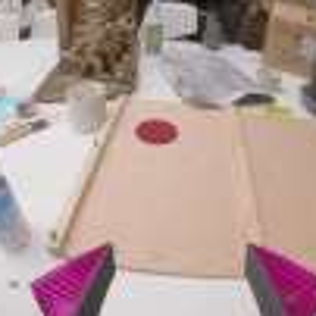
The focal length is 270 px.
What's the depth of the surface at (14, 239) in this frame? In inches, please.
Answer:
13
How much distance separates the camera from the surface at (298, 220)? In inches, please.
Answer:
16
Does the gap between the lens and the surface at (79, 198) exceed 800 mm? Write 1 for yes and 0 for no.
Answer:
0
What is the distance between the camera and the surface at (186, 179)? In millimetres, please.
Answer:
473
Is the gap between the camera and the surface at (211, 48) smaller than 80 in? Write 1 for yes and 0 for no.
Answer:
1
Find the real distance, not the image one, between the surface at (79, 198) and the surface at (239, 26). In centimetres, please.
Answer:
213
